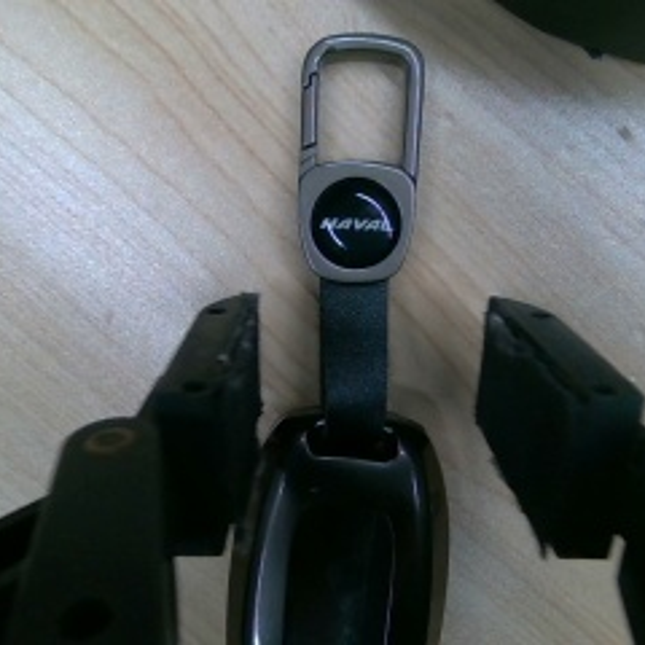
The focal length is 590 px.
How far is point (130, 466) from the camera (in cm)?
6.2
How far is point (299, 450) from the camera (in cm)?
10.2
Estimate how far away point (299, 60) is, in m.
0.106
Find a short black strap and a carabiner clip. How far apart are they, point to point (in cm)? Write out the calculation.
Short black strap: pixel (356, 302), depth: about 10.5 cm
Carabiner clip: pixel (356, 194), depth: about 10.1 cm
Gap across the image: about 1.9 cm
Depth gap = 10.5 - 10.1 = 0.4 cm
Total distance = sqrt(gap across the image^2 + depth gap^2) = sqrt(1.9^2 + 0.4^2) = 1.9 cm
